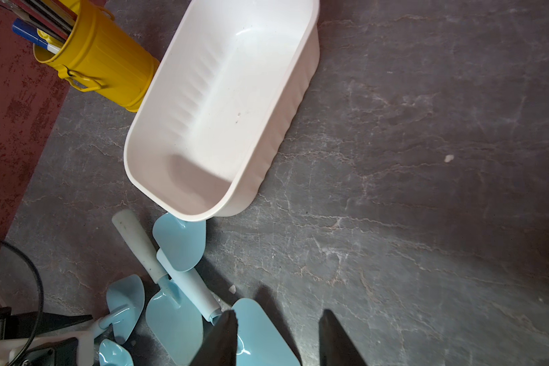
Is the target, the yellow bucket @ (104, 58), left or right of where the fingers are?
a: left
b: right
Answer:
a
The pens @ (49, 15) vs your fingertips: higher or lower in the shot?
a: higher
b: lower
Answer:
a
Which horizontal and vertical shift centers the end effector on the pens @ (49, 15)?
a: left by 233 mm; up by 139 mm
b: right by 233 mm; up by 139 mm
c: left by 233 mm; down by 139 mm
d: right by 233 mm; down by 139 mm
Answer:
a
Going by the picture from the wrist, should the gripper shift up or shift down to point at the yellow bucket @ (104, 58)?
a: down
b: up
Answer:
b
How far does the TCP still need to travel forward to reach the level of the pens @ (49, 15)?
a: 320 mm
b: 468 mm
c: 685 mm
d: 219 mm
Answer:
d
